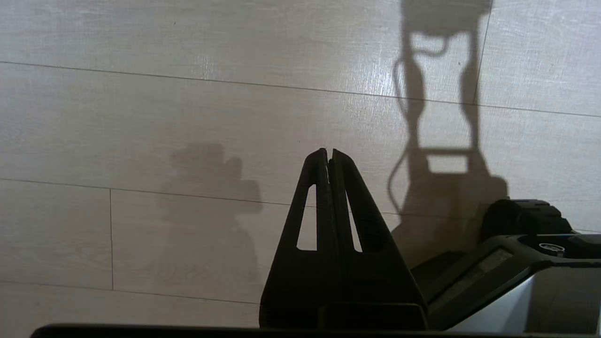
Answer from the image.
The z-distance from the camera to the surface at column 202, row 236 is 54.5 centimeters.
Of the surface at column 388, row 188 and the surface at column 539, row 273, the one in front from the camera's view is the surface at column 539, row 273.
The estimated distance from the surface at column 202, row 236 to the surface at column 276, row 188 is 16.1 centimeters.
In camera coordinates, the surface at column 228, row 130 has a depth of 50.8 centimeters.
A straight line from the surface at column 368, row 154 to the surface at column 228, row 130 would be 23.7 centimeters long.
